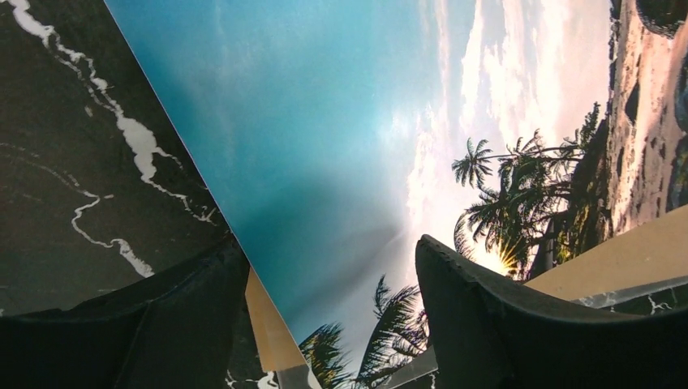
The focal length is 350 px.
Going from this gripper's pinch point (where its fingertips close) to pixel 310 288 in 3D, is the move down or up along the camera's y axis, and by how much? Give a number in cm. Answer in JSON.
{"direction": "down", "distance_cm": 2.4}

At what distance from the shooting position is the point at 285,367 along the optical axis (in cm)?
20.9

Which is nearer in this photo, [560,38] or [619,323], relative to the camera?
[619,323]

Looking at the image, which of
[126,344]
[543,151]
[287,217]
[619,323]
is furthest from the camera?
[543,151]

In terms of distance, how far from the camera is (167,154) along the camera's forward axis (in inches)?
5.93

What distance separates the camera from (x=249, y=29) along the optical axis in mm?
127

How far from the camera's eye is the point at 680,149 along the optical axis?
19.7 centimetres

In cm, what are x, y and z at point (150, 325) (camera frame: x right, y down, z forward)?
(-3.8, 2.6, 7.0)

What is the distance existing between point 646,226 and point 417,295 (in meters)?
0.158

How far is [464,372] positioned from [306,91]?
108 millimetres

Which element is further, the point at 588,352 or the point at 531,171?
the point at 531,171

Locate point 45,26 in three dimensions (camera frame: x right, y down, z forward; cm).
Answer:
(-10.5, -6.1, 12.4)

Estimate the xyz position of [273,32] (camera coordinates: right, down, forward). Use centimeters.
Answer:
(-2.4, -6.1, 12.8)

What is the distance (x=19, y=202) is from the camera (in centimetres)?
14.2

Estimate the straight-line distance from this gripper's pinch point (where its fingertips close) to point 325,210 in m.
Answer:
0.013

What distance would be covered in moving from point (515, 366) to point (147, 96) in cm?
15.3

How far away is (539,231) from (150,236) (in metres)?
0.200

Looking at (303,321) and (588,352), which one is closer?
(588,352)

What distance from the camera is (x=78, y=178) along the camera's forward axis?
14.5cm

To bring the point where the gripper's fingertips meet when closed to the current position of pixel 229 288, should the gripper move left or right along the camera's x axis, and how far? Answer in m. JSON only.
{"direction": "left", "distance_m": 0.035}

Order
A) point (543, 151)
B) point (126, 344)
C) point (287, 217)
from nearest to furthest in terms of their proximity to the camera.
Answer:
1. point (126, 344)
2. point (287, 217)
3. point (543, 151)

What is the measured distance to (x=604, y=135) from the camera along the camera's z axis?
0.590 feet

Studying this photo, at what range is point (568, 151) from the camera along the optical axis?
0.177 meters

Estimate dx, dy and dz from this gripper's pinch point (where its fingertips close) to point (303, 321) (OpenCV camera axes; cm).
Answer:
(-1.4, 4.0, 1.5)

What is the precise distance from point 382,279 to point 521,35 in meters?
0.126

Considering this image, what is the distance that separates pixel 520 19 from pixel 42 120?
7.74 inches

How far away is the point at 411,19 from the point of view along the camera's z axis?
13.5cm
